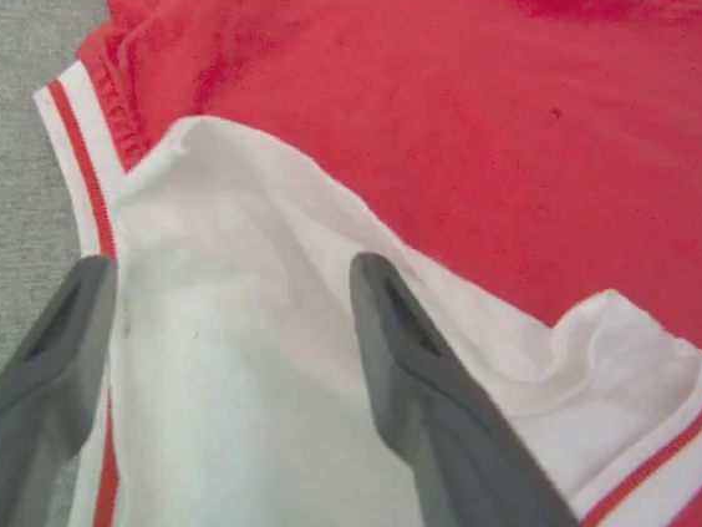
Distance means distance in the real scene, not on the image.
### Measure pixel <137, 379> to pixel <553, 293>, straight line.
11.3 cm

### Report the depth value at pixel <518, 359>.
16.0 cm

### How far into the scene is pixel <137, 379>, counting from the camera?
12.9 cm

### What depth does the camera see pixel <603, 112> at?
22.5 cm

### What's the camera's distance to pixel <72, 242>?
14.4 cm

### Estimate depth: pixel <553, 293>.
17.7 cm

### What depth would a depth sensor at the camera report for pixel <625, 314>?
17.0 cm

